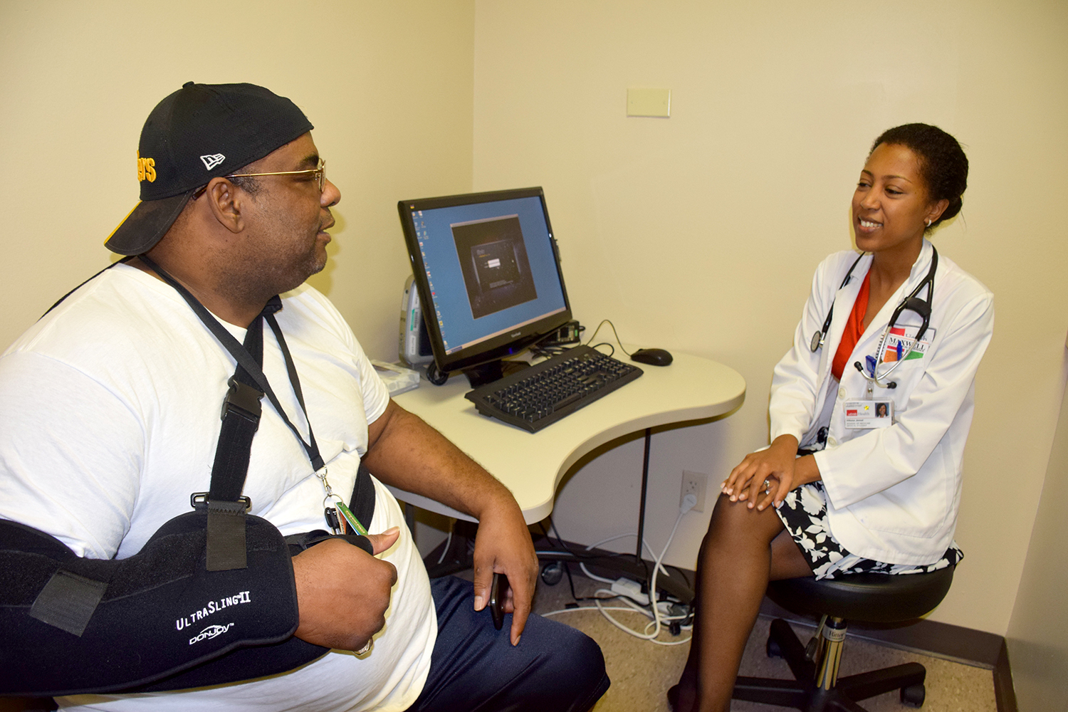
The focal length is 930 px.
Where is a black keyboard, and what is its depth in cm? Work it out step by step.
Position in the image: (553, 389)
Opposite edges: (478, 410), (641, 369)
Size in pixels = √((641 − 478)² + (410 − 369)²) = 168 px
Actual size ≈ 35.8 cm
Distance from the camera = focal length × actual size ÷ size in pixels = 930 × 35.8 ÷ 168 = 198.2 cm
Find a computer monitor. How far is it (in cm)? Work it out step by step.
Position in the image: (485, 275)
Opposite edges: (472, 194), (500, 376)
Size in pixels = √((500 − 472)² + (376 − 194)²) = 184 px
Actual size ≈ 41.4 cm
Distance from the camera = focal length × actual size ÷ size in pixels = 930 × 41.4 ÷ 184 = 209.2 cm
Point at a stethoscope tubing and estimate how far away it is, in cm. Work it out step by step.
Position in the image: (893, 320)
Opposite edges: (813, 352), (937, 268)
Size in pixels = √((937 − 813)² + (352 − 268)²) = 150 px
Actual size ≈ 29.6 cm
Distance from the camera = focal length × actual size ÷ size in pixels = 930 × 29.6 ÷ 150 = 183.5 cm
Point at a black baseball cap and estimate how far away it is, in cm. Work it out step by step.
Position in the image: (200, 152)
Opposite edges: (104, 243), (273, 92)
Size in pixels = √((273 − 104)² + (243 − 92)²) = 227 px
Actual size ≈ 32.3 cm
Distance from the camera = focal length × actual size ÷ size in pixels = 930 × 32.3 ÷ 227 = 132.3 cm
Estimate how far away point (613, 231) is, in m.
2.485
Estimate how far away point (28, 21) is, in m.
1.393
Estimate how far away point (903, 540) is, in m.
1.800
